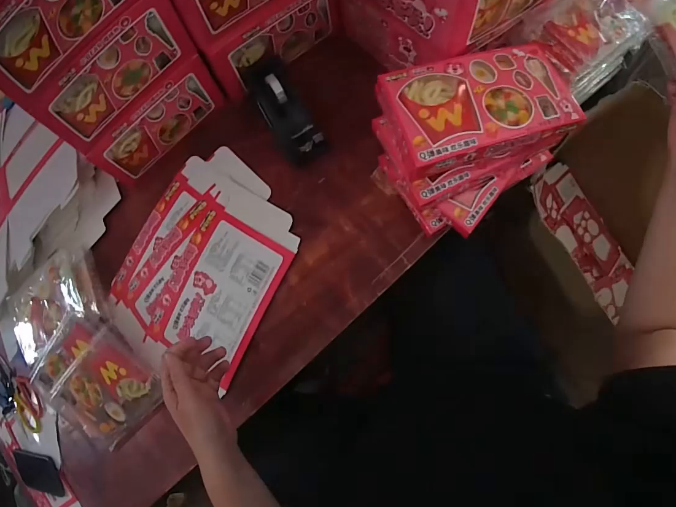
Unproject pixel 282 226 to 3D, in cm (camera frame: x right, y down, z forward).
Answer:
(-7.3, -3.5, 49.1)

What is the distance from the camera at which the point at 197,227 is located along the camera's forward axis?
49.8 cm

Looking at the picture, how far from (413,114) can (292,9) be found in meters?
0.256

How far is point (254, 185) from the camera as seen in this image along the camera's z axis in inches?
20.02

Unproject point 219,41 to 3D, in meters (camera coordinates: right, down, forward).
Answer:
(-0.172, -0.269, 0.427)

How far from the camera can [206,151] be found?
21.45 inches

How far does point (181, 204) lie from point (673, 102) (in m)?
0.634

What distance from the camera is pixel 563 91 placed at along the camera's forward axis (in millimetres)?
336

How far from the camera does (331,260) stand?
0.474 metres

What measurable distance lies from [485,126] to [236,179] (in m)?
0.340

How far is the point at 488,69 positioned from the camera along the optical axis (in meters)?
0.367

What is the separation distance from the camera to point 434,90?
14.56 inches

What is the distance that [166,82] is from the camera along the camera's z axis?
433 millimetres

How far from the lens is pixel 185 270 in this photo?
1.612 feet

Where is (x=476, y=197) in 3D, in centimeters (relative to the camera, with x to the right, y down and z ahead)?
(15.9, -6.5, 41.2)
